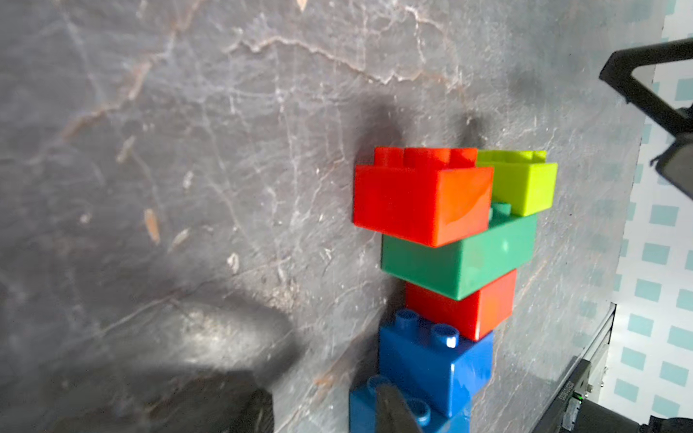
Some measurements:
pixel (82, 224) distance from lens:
0.059 m
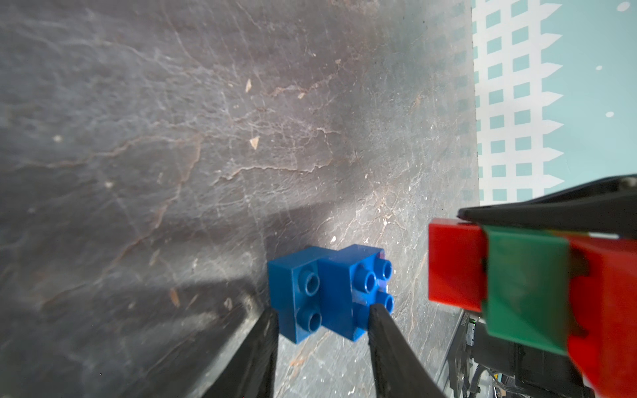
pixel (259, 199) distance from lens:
0.106 m
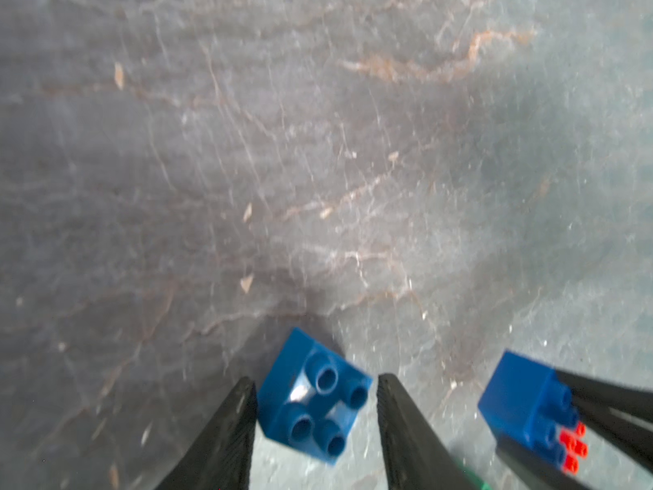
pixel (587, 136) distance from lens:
0.255 m
